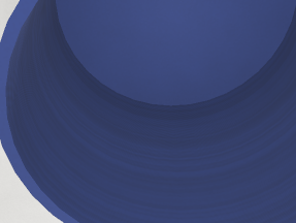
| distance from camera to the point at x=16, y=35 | 106 mm. |
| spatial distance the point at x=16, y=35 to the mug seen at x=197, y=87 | 108 mm. |
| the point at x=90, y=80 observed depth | 195 mm. |
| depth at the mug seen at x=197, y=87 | 203 mm. |
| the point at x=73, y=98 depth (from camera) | 173 mm. |
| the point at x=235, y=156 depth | 170 mm. |
